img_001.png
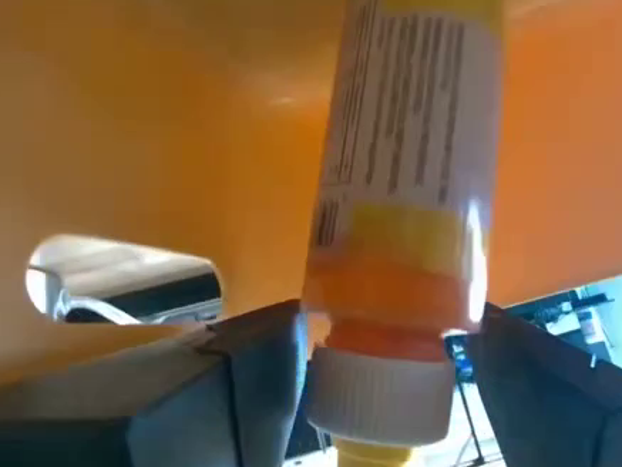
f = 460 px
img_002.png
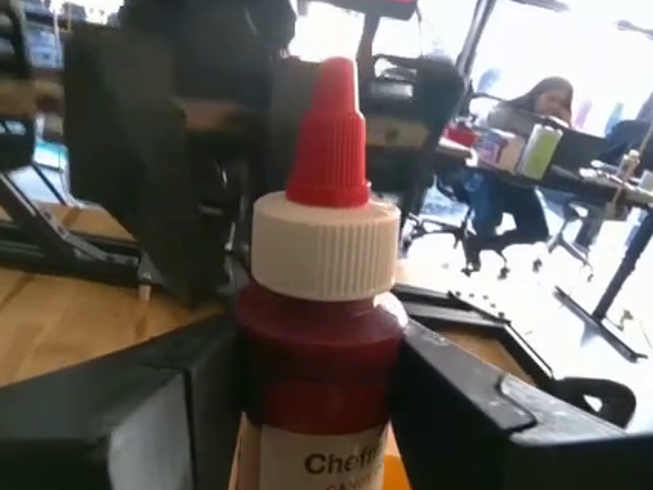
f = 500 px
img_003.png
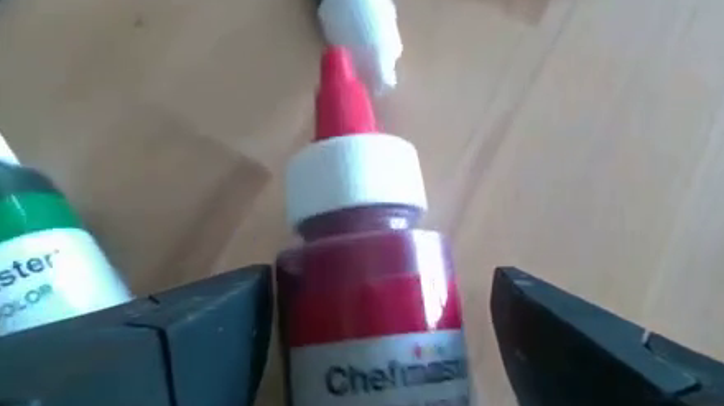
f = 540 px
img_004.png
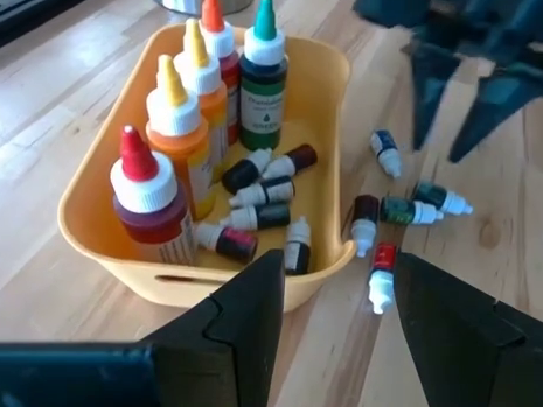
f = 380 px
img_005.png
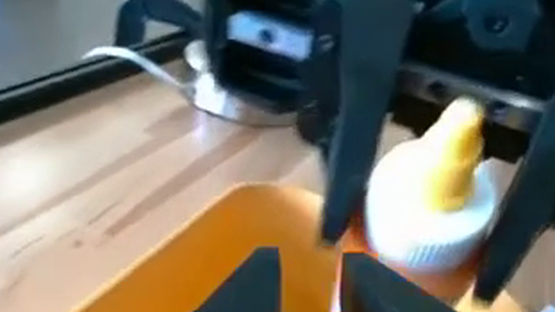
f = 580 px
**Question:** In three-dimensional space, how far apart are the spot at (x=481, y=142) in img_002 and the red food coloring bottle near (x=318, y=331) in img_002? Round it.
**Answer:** Just about 242 cm.

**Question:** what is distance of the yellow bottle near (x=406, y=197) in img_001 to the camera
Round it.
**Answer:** It's roughly 9 cm from the lens.

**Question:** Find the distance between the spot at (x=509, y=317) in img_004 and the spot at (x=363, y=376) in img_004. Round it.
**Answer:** About 18 cm.

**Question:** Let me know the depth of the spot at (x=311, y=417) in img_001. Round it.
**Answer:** It's roughly 9 cm from the lens.

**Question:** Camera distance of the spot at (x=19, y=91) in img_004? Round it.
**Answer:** Maybe 35 cm.

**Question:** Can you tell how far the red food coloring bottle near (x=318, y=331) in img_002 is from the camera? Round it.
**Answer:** Approximately 8 cm.

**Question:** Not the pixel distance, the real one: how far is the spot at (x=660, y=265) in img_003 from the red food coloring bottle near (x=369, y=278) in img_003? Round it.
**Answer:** I'd say 8 cm.

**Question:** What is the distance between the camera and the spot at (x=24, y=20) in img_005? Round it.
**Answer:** Looks like 301 cm.

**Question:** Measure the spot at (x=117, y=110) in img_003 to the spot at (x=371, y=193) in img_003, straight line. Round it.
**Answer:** It's about 8 cm.

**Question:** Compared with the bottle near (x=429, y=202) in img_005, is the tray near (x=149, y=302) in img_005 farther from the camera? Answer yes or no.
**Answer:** yes

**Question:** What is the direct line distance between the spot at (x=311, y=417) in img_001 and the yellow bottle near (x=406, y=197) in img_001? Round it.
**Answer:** The distance is about 5 cm.

